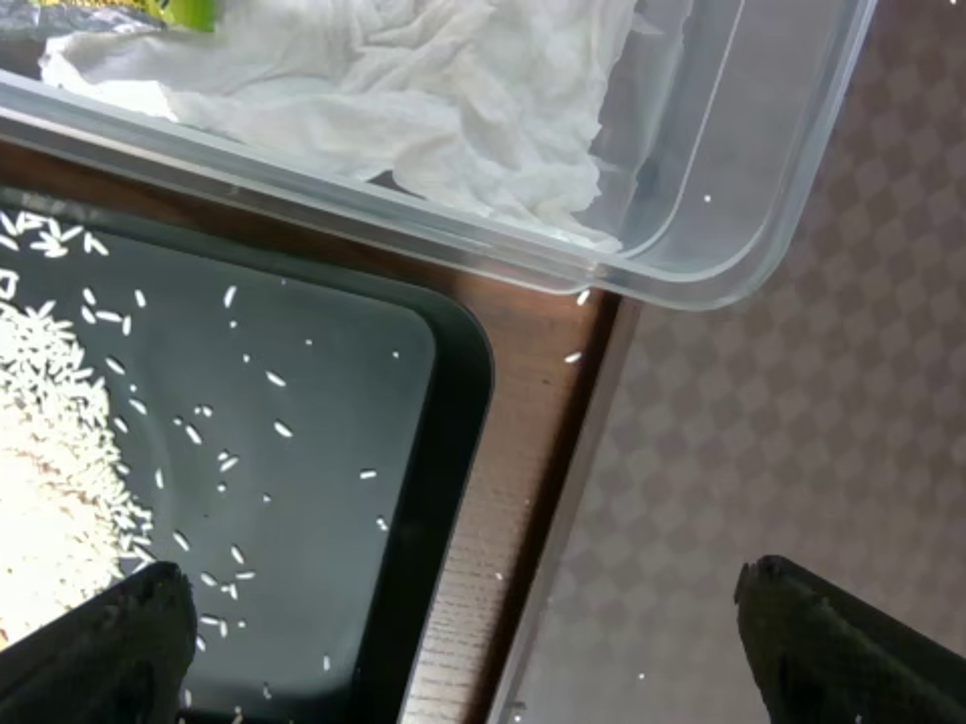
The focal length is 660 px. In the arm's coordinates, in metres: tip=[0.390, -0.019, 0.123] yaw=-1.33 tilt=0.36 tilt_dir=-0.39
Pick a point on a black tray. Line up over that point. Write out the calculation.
Black tray: pixel (373, 348)
Going straight down, the gripper lands at: (375, 400)
Gap right in the picture: about -0.001 m
Gap up in the picture: about 0.018 m
Picture right, in the arm's axes = (cos(yaw), sin(yaw)) = (cos(-1.33), sin(-1.33)) = (0.238, -0.971)
Picture up, in the arm's axes = (-sin(yaw), cos(yaw)) = (0.971, 0.238)
Move = gap right * picture right + gap up * picture up = -0.001 * (0.238, -0.971) + 0.018 * (0.971, 0.238) = (0.017, 0.005) m
New position = tip + move = (0.390, -0.019) + (0.017, 0.005) = (0.407, -0.014) m
Length of the move = sqrt(0.017^2 + 0.005^2) = 0.018 m
Lined up already (within 0.02 m)? 0.018 < 0.02, so yes
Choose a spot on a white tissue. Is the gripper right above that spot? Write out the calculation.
White tissue: pixel (441, 91)
Going straight down, the gripper lands at: (375, 400)
Gap right in the picture: about 0.019 m
Gap up in the picture: about 0.096 m
Picture right, in the arm's axes = (cos(yaw), sin(yaw)) = (cos(-1.33), sin(-1.33)) = (0.238, -0.971)
Picture up, in the arm's axes = (-sin(yaw), cos(yaw)) = (0.971, 0.238)
Move = gap right * picture right + gap up * picture up = 0.019 * (0.238, -0.971) + 0.096 * (0.971, 0.238) = (0.098, 0.004) m
New position = tip + move = (0.390, -0.019) + (0.098, 0.004) = (0.488, -0.015) m
Length of the move = sqrt(0.098^2 + 0.004^2) = 0.098 m
Lined up (within 0.02 m)? 0.098 >= 0.02, so no
